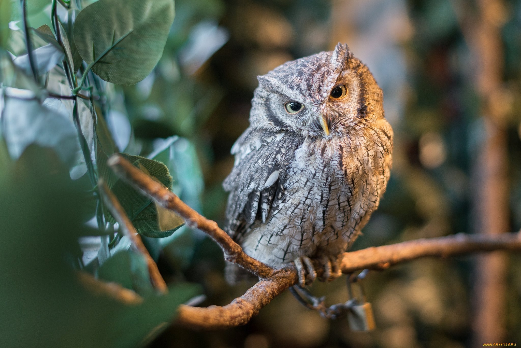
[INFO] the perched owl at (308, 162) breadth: 111 millimetres.
